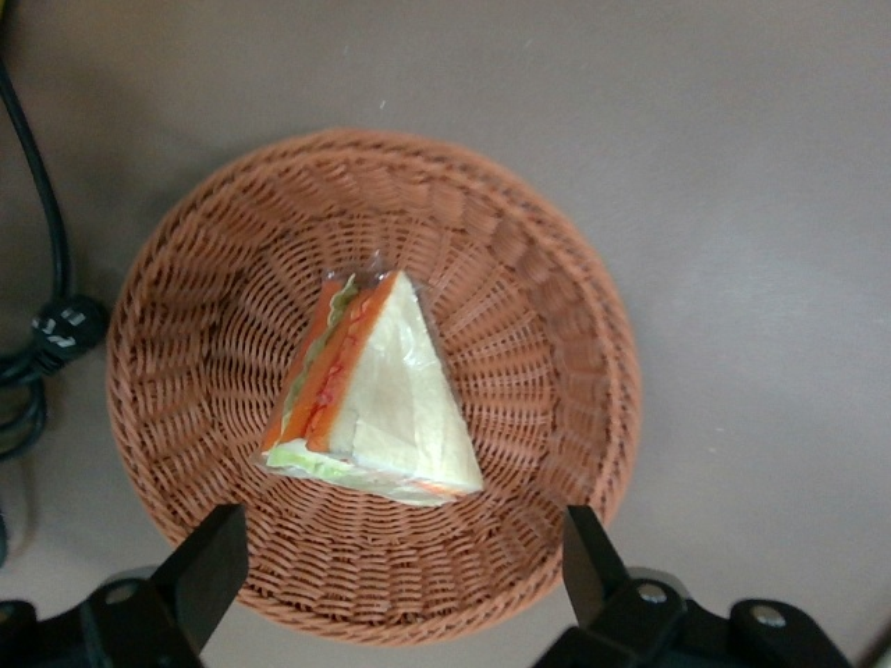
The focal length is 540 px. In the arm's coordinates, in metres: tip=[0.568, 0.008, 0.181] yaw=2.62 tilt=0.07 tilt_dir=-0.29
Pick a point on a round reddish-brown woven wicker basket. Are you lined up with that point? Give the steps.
Round reddish-brown woven wicker basket: at (354, 567)
Spot straight below the gripper: (441, 397)
Gap right in the image: about -0.061 m
Gap up in the image: about -0.124 m
Image right, in the arm's axes = (cos(yaw), sin(yaw)) = (cos(2.62), sin(2.62)) = (-0.867, 0.498)
Image up, in the arm's axes = (-sin(yaw), cos(yaw)) = (-0.498, -0.867)
Move = gap right * image right + gap up * image up = -0.061 * (-0.867, 0.498) + (-0.124) * (-0.498, -0.867) = (0.115, 0.077) m
New position = tip + move = (0.568, 0.008) + (0.115, 0.077) = (0.683, 0.085) m
Length of the move = sqrt(0.115^2 + 0.077^2) = 0.138 m
Lined up (within 0.02 m)? 0.138 >= 0.02, so no
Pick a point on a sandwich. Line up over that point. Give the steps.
Sandwich: at (366, 418)
Spot straight below the gripper: (441, 397)
Gap right in the image: about -0.027 m
Gap up in the image: about 0.007 m (measured in the arm's xy plane; from this camera angle, the point appears below the landing spot)
Image right, in the arm's axes = (cos(yaw), sin(yaw)) = (cos(2.62), sin(2.62)) = (-0.867, 0.498)
Image up, in the arm's axes = (-sin(yaw), cos(yaw)) = (-0.498, -0.867)
Move = gap right * image right + gap up * image up = -0.027 * (-0.867, 0.498) + 0.007 * (-0.498, -0.867) = (0.020, -0.020) m
New position = tip + move = (0.568, 0.008) + (0.020, -0.020) = (0.588, -0.012) m
Length of the move = sqrt(0.020^2 + (-0.020)^2) = 0.028 m
Lined up to begin with (within 0.02 m)? 0.028 >= 0.02, so no
